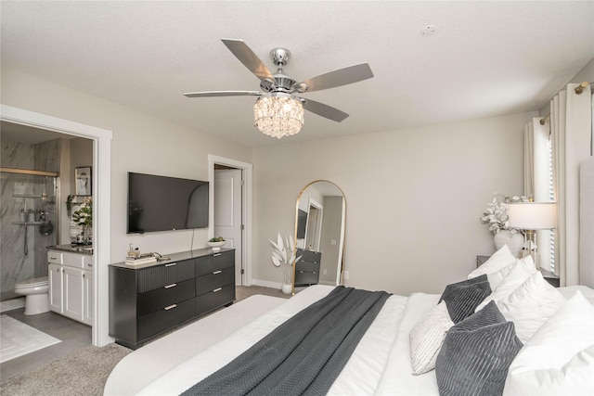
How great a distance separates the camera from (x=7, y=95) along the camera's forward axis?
2281 millimetres

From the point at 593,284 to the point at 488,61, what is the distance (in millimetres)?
1718

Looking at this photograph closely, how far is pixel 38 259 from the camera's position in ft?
14.9

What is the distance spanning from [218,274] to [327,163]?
2.31 m

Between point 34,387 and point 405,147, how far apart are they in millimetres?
4524

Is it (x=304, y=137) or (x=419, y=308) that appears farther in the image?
(x=304, y=137)

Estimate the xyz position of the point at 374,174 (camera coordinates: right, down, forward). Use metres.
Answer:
(1.14, -0.34, 4.19)

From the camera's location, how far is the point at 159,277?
2.97 m

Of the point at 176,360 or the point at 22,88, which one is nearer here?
the point at 176,360

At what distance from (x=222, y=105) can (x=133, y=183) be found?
129 centimetres

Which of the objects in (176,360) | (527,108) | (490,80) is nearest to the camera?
(176,360)

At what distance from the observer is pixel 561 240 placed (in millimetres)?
2201

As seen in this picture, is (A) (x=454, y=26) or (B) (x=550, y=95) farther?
(B) (x=550, y=95)

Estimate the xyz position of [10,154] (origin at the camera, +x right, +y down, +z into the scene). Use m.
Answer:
(-4.47, -0.68, 4.43)

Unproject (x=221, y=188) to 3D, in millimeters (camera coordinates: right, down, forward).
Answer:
(-1359, -167, 5102)

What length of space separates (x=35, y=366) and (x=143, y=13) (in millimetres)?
3012

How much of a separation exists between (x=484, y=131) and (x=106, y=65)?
407cm

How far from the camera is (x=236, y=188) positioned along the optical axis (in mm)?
5027

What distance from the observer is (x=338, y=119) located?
2139 mm

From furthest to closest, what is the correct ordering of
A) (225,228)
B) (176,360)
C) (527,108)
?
1. (225,228)
2. (527,108)
3. (176,360)

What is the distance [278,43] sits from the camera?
191cm

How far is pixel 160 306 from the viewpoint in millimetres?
2965

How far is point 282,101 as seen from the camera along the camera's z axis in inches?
67.2
